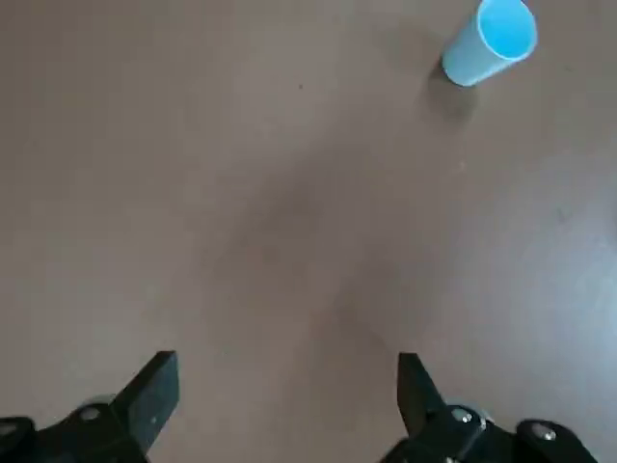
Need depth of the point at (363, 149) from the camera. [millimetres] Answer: 447 millimetres
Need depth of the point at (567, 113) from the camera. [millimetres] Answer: 533 millimetres
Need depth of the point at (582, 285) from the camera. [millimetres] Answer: 521 millimetres
